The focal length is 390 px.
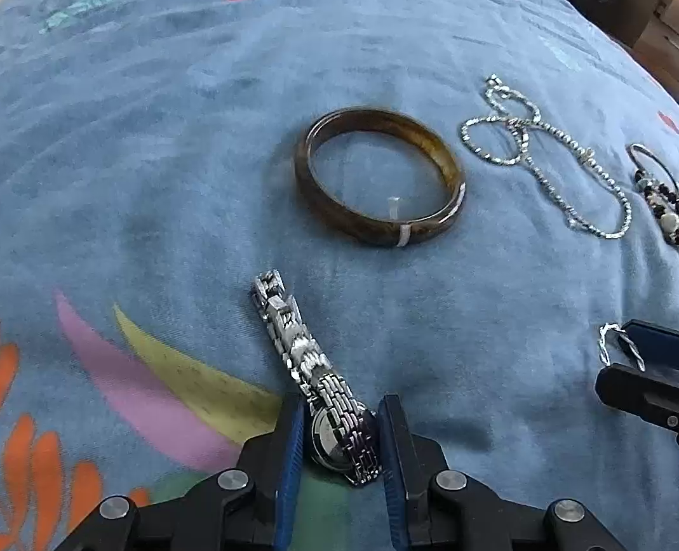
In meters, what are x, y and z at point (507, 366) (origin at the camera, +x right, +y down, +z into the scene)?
(0.062, 0.033, 0.133)

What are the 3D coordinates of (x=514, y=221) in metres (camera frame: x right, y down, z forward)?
(0.081, -0.026, 0.169)

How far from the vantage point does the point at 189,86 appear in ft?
0.593

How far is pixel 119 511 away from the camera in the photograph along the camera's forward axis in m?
0.061

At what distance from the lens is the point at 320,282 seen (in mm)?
137

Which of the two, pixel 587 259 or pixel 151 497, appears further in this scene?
pixel 587 259

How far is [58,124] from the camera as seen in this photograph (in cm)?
15.7

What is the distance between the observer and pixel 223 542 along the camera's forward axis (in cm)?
5.8

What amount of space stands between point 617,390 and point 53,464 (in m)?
0.206

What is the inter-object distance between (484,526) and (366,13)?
0.351 meters

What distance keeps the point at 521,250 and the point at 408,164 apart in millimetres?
64

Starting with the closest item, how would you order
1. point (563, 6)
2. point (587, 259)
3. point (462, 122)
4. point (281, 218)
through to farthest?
1. point (281, 218)
2. point (587, 259)
3. point (462, 122)
4. point (563, 6)

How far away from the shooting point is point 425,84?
218 mm

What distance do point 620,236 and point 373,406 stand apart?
0.177 meters

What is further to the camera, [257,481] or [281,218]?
[281,218]

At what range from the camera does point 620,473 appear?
11.5 centimetres

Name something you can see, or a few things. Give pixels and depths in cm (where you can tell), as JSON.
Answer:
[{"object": "bedspread", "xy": [143, 126], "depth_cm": 16.0}, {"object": "silver watch", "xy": [317, 380], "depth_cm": 11.4}, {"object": "metal ring", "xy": [663, 202]}, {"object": "silver bead necklace", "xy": [543, 158]}, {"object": "brown bangle", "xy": [379, 176]}]

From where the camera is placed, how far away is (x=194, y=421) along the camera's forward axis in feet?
0.347
